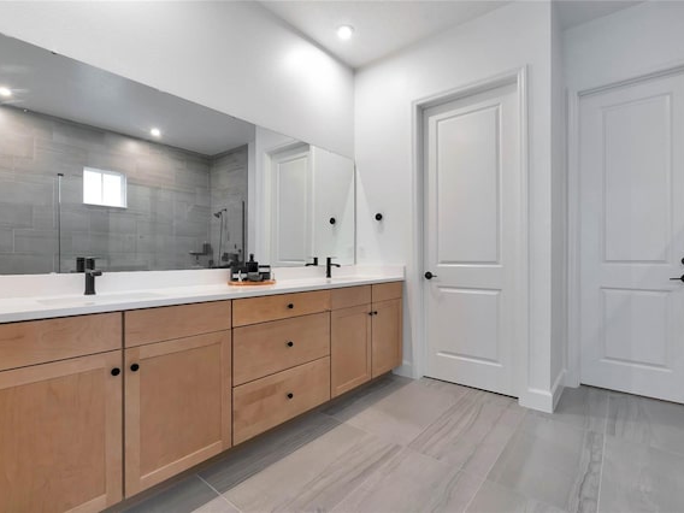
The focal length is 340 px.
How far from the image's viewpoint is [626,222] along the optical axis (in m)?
2.52

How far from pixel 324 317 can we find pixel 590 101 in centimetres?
262

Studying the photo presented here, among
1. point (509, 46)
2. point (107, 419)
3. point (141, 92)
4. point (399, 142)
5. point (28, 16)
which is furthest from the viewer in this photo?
point (399, 142)

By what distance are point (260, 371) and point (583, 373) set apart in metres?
2.50

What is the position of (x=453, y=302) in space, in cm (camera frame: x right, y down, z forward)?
(90, 37, 277)

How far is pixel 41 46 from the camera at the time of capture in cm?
152

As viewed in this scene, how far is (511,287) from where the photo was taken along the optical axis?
2.49 metres

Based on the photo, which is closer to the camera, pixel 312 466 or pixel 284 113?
pixel 312 466

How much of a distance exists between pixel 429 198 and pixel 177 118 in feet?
6.38

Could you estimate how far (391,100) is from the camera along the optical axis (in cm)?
301

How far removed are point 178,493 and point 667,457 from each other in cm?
237

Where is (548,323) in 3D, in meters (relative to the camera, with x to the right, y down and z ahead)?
(1.37, 0.44, 2.28)

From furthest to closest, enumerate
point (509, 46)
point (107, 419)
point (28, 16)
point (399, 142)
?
1. point (399, 142)
2. point (509, 46)
3. point (28, 16)
4. point (107, 419)

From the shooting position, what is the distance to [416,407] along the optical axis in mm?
2338

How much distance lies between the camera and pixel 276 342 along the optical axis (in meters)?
1.85

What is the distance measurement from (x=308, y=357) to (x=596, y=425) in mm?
1779

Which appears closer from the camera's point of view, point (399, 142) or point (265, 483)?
point (265, 483)

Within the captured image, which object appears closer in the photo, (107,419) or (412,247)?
(107,419)

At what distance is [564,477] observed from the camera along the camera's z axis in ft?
5.21

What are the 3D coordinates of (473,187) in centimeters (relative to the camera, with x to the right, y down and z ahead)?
(103, -54, 268)

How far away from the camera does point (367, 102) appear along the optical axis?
10.4 feet

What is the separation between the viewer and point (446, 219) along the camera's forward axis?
282 cm

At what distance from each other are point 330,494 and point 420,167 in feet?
7.81
